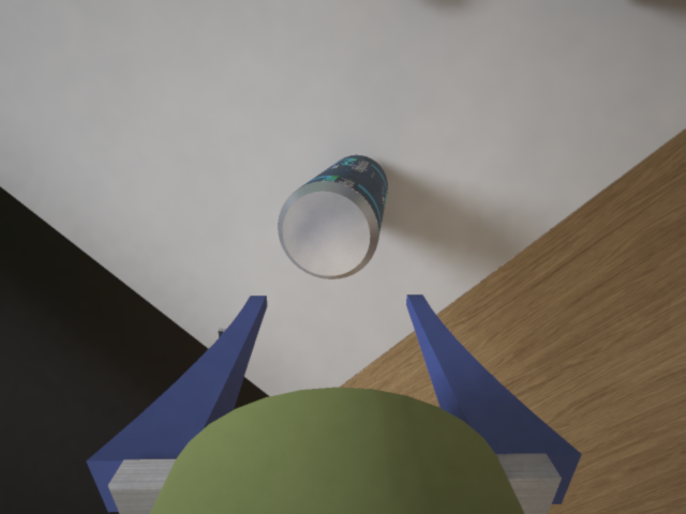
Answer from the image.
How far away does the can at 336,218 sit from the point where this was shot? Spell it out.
six inches

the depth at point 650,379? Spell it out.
forty-eight inches

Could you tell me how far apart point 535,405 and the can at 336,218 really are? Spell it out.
sixty-two inches

